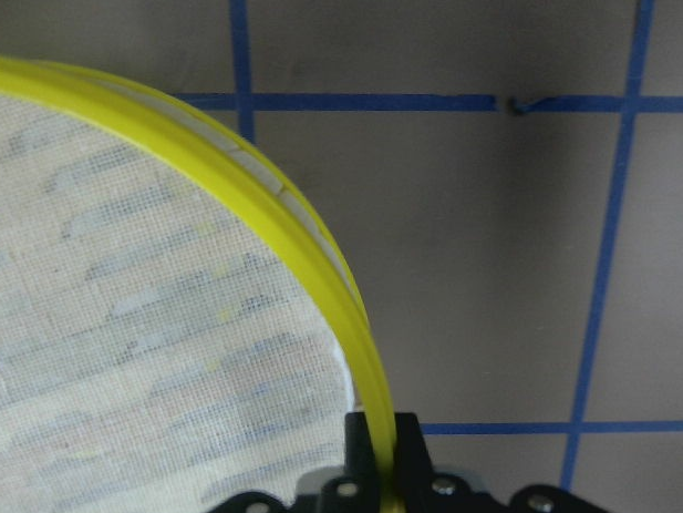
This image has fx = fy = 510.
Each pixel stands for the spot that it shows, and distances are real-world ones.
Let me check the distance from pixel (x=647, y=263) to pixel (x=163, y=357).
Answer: about 12.8 inches
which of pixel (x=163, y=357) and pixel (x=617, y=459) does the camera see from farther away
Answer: pixel (x=617, y=459)
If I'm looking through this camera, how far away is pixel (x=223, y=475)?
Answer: about 6.4 inches
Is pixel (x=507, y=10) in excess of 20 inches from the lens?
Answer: no
